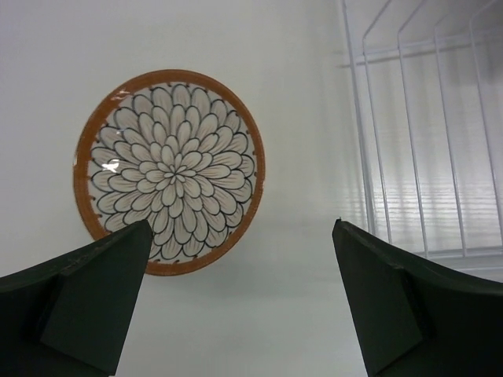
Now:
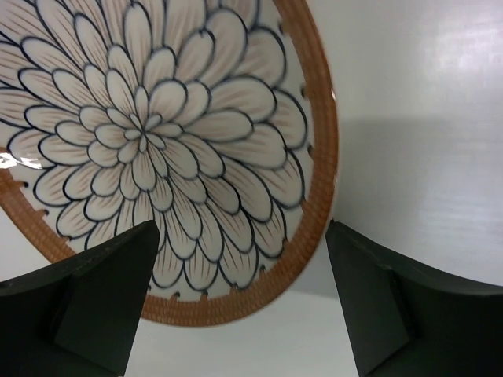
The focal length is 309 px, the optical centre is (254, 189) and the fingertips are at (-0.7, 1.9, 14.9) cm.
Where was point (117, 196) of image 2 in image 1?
[147, 210]
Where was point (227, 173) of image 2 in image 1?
[215, 194]
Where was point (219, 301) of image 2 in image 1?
[205, 256]
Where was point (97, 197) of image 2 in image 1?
[133, 211]
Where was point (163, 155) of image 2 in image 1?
[183, 185]
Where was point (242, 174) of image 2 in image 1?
[223, 194]
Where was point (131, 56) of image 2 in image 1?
[178, 140]
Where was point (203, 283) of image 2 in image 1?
[194, 252]
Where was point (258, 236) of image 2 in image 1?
[228, 221]
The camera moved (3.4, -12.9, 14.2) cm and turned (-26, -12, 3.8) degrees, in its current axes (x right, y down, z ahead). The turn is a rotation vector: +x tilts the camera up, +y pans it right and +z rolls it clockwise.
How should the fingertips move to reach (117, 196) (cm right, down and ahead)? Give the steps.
In image 1: (147, 210)
Lens distortion: small
Without the rotation = (147, 210) rotated by (26, 12, -3.8) degrees = (208, 71)
Shift in y = 71 - 196 = -125 px
Pixels from centre = 71 - 189 = -118 px
Depth = (focal length * move down - pixels from centre * move ahead) / shift = (309 * (-12.9) - (-118) * 14.2) / (-125) = (-3986.1 - (-1675.6)) / (-125) = -2310.5 / (-125) = 18.5 cm
Right of the camera = (x - centre x) * depth / focal length = (117 - 254) * 18.5 / 309 = -8.2 cm
Down from the camera = (y - centre y) * depth / focal length = (196 - 189) * 18.5 / 309 = 0.4 cm
Offset = (right, down, depth) - fingertips = (-8.2, 0.4, 18.5) - (-0.7, 1.9, 14.9) = (-7.5, -1.5, 3.6) cm
Would the fingertips close on that exact spot? no
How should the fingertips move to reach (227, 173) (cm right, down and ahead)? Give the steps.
In image 1: (215, 194)
Lens distortion: small
Without the rotation = (215, 194) rotated by (26, 12, -3.8) degrees = (276, 45)
Shift in y = 45 - 173 = -128 px
Pixels from centre = 45 - 189 = -144 px
Depth = (focal length * move down - pixels from centre * move ahead) / shift = (309 * (-12.9) - (-144) * 14.2) / (-128) = (-3986.1 - (-2044.8)) / (-128) = -1941.3 / (-128) = 15.2 cm
Right of the camera = (x - centre x) * depth / focal length = (227 - 254) * 15.2 / 309 = -1.3 cm
Down from the camera = (y - centre y) * depth / focal length = (173 - 189) * 15.2 / 309 = -0.8 cm
Offset = (right, down, depth) - fingertips = (-1.3, -0.8, 15.2) - (-0.7, 1.9, 14.9) = (-0.6, -2.7, 0.3) cm
Would the fingertips close on that exact spot? no
